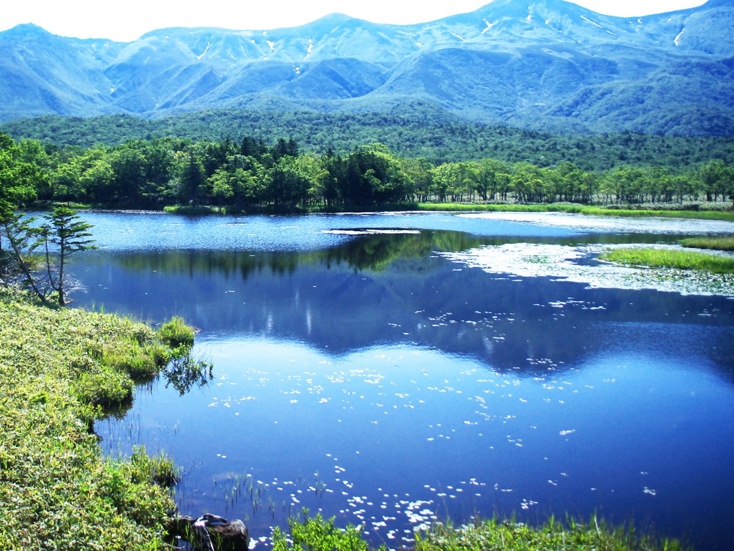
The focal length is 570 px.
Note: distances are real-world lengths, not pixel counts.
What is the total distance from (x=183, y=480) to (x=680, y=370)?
18.6 meters

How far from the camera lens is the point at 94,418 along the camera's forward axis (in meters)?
15.2

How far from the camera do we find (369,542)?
10.8 metres

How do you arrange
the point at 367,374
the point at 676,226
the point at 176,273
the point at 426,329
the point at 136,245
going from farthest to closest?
1. the point at 676,226
2. the point at 136,245
3. the point at 176,273
4. the point at 426,329
5. the point at 367,374

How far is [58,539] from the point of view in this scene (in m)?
8.94

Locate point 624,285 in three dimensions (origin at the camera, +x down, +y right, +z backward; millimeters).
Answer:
(671, 16414, -36333)

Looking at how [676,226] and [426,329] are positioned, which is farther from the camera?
[676,226]

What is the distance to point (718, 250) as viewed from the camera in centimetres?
5004

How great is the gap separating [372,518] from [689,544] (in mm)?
6232

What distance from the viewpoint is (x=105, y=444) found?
14.4 meters

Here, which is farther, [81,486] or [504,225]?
[504,225]

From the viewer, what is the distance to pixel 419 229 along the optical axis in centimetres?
7170

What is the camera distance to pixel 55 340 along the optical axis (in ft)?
61.7

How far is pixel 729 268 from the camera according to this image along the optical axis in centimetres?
4078

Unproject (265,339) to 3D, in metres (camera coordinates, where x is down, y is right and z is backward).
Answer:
(2.78, -4.41, -24.81)

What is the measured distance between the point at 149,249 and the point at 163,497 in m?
41.9

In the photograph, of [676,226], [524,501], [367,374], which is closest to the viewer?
[524,501]

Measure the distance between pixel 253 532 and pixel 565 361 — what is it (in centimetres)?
1526

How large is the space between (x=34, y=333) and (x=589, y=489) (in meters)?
17.1

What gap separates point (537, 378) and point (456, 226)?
57.3 metres

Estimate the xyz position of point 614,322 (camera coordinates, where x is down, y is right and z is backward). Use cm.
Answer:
(233, 1227, -2817)

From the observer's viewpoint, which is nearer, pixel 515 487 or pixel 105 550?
pixel 105 550

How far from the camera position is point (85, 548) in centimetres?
892
